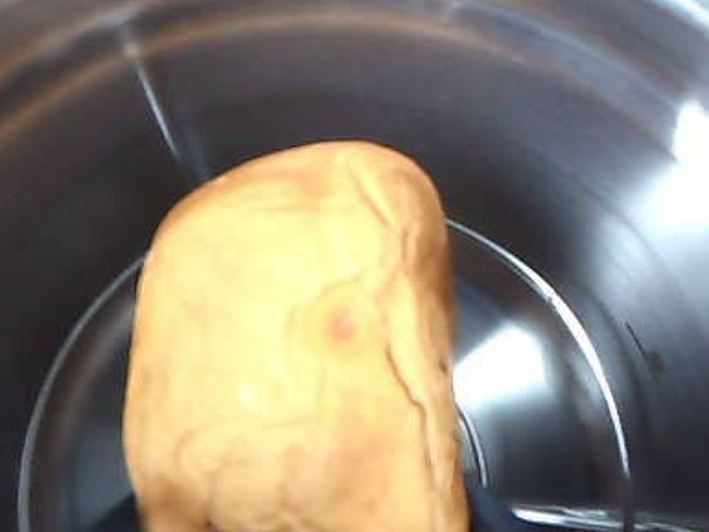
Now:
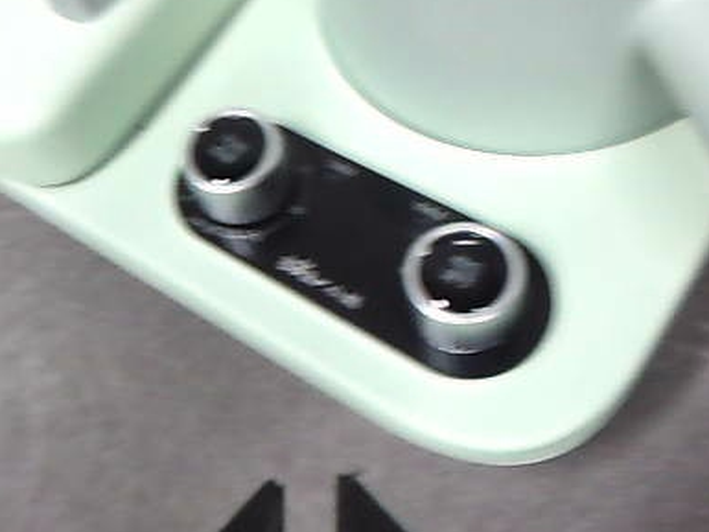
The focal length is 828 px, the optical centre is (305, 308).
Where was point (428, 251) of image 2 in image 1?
out of view
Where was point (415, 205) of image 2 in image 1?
out of view
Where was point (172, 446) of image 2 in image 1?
out of view
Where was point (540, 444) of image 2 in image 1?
out of view
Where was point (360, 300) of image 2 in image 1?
out of view
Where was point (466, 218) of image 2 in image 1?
out of view
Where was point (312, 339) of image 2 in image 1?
out of view
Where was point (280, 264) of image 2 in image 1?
out of view
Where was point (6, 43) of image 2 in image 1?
out of view
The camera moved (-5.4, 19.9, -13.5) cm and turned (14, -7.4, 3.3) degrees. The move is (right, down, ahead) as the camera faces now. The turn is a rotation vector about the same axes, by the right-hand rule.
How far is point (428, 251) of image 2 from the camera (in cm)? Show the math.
Match in image 1: out of view, so can't triangulate
Estimated depth ≈ 23.8 cm
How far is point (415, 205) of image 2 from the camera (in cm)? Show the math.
Match in image 1: out of view, so can't triangulate
Estimated depth ≈ 26.6 cm
